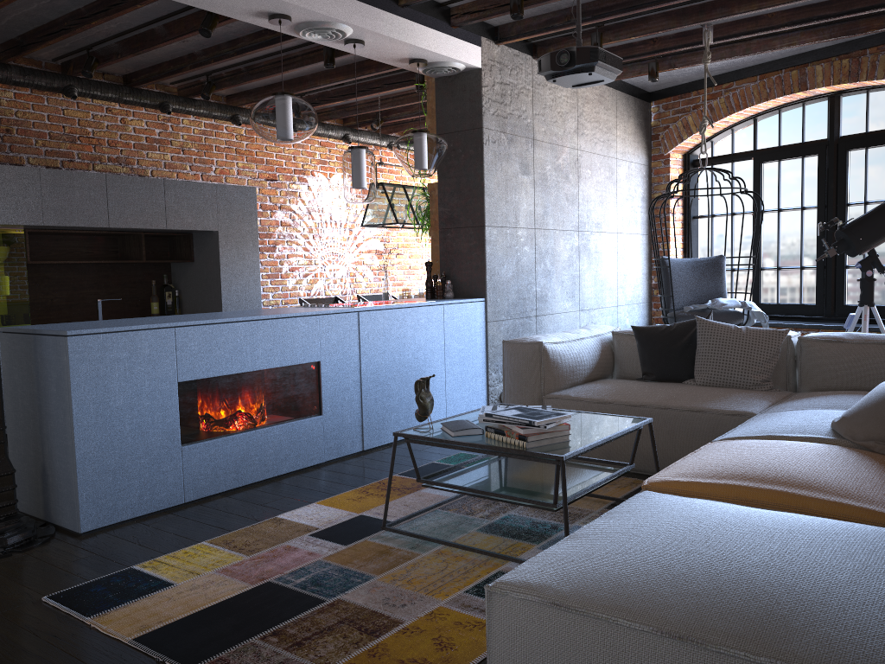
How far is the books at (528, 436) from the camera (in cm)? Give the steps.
Edges: (485, 431), (570, 430)
Physical size ≈ 31.3 cm
Size in the image = √((570 - 485)² + (431 - 430)²) = 85 px
Focal length ≈ 770 px
Distance from the camera = focal length × physical size / size in the image = 770 × 31.3 / 85 = 283.5 cm
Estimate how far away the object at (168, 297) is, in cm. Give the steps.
Edges: (166, 275), (166, 315)
Physical size ≈ 34.6 cm
Size in the image = 315 - 275 = 40 px
Distance from the camera = focal length × physical size / size in the image = 770 × 34.6 / 40 = 666.0 cm
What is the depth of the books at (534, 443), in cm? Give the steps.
Edges: (485, 436), (569, 439)
Physical size ≈ 31.0 cm
Size in the image = √((569 - 485)² + (439 - 436)²) = 84 px
Distance from the camera = focal length × physical size / size in the image = 770 × 31.0 / 84 = 284.2 cm
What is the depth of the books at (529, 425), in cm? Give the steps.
Edges: (478, 419), (567, 419)
Physical size ≈ 33.1 cm
Size in the image = 567 - 478 = 89 px
Distance from the camera = focal length × physical size / size in the image = 770 × 33.1 / 89 = 286.4 cm
